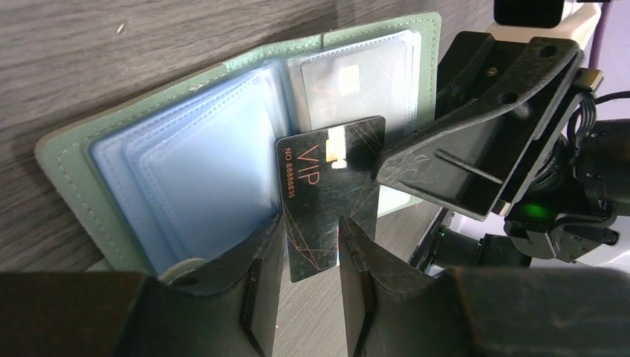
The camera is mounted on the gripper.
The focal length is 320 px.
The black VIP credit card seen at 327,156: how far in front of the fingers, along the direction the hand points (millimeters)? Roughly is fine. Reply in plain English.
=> The black VIP credit card seen at 327,156: 17 mm.
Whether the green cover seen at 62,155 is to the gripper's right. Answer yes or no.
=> No
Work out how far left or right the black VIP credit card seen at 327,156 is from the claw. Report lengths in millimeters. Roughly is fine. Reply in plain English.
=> 9 mm right or so.
